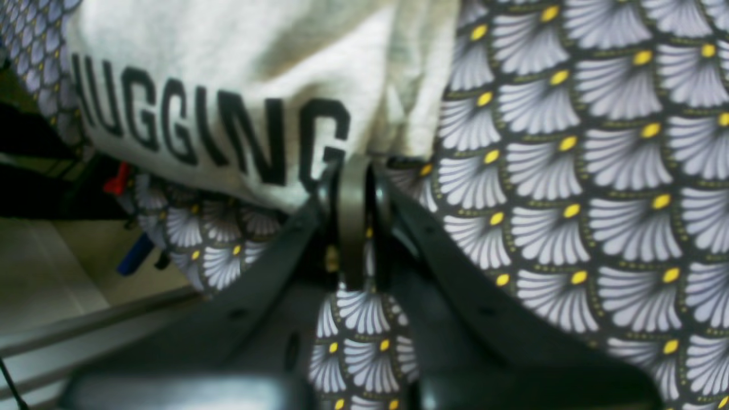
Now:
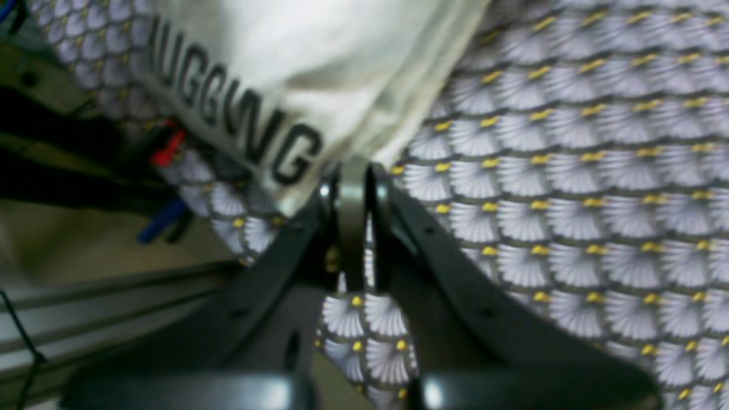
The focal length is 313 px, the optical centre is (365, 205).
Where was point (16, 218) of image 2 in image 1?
[88, 229]
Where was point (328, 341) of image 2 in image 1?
hidden
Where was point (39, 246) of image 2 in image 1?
[108, 252]
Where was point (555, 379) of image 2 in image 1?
on the gripper
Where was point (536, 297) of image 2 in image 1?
hidden
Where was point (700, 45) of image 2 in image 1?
out of view
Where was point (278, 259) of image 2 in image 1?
on the gripper
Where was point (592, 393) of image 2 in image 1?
on the gripper
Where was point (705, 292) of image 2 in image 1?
out of view
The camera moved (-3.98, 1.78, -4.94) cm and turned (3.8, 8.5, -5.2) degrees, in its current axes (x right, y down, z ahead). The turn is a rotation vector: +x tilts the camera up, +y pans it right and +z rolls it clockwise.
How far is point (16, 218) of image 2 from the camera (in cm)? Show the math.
Same point in image 1: (88, 229)
Lens distortion: too large to triangulate
Depth ≈ 119.3 cm
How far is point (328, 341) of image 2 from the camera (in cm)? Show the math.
Same point in image 1: hidden, so can't triangulate
Depth ≈ 19.0 cm
